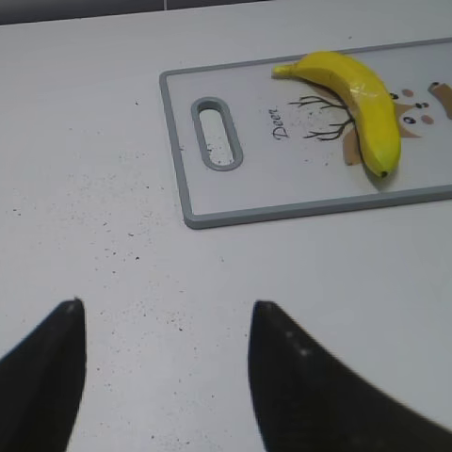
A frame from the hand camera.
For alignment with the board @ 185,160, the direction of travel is right.
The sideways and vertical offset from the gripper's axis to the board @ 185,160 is 2 centimetres to the right and 4 centimetres down.
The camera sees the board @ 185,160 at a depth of 45 centimetres.
